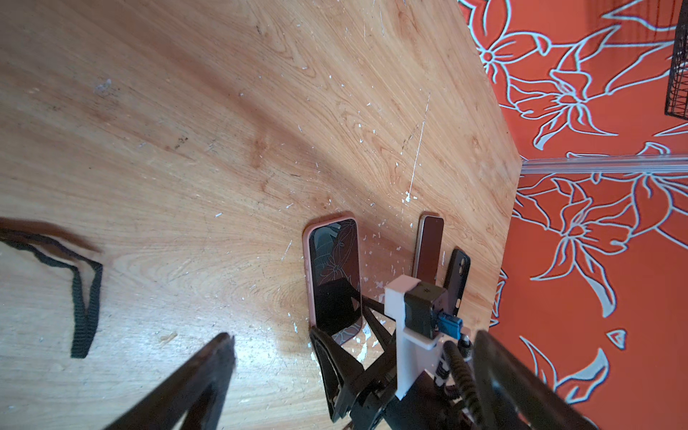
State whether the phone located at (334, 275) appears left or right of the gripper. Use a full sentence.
The lateral correction needed for the phone located at (334, 275) is to the left.

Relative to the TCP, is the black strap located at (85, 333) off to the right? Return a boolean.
False

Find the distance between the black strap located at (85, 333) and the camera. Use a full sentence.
The z-distance from the camera to the black strap located at (85, 333) is 15.7 cm.

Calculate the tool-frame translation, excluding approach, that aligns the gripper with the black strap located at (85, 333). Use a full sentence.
To center the black strap located at (85, 333) on the tool axis, the gripper moves 17.1 cm to the left and 5.1 cm down.

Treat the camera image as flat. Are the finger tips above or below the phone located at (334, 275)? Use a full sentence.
In the camera image, the finger tips are below the phone located at (334, 275).

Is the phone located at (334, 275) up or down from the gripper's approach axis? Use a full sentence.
To aim directly at the phone located at (334, 275), the end effector must shift, in its own frame, down.

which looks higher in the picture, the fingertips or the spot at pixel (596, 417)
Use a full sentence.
The fingertips are higher in the picture.

